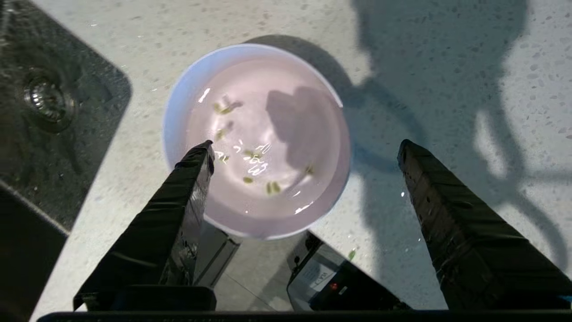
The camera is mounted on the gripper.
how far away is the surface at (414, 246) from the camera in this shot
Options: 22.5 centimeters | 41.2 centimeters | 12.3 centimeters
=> 22.5 centimeters
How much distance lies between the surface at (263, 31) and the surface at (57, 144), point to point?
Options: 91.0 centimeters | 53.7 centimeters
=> 53.7 centimeters
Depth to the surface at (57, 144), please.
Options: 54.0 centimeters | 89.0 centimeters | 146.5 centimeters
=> 54.0 centimeters
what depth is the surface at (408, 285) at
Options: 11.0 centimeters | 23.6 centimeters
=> 23.6 centimeters
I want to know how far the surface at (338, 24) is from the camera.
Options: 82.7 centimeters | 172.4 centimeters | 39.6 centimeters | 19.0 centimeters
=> 19.0 centimeters
